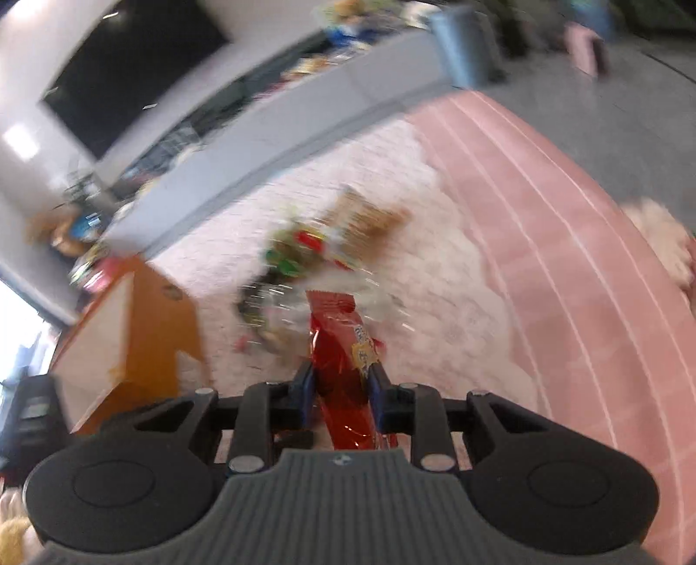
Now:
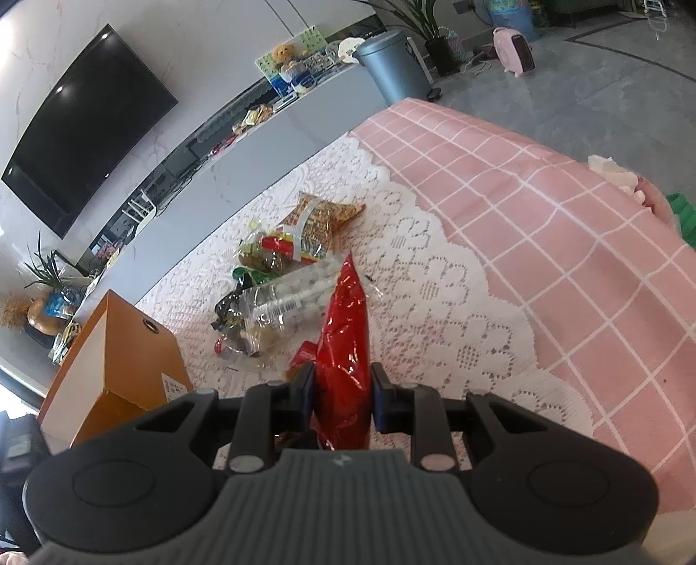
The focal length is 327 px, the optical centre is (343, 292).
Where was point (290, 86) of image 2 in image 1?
[351, 40]
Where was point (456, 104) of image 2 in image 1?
[518, 91]
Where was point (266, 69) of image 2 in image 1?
[326, 19]
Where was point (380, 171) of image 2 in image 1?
[432, 176]
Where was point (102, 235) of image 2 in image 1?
[139, 161]
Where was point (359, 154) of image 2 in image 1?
[415, 146]
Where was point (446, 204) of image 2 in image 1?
[492, 238]
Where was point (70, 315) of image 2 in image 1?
[94, 239]
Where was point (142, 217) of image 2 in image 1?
[183, 148]
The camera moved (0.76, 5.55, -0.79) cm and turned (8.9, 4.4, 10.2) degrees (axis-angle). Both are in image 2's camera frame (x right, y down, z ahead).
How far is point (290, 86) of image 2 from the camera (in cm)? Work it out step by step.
In image 1: (351, 40)
Lens distortion: too large to triangulate
Depth: about 148.9 cm
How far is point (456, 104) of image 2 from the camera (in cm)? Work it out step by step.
In image 1: (518, 91)
Lens distortion: too large to triangulate
Depth: about 122.3 cm
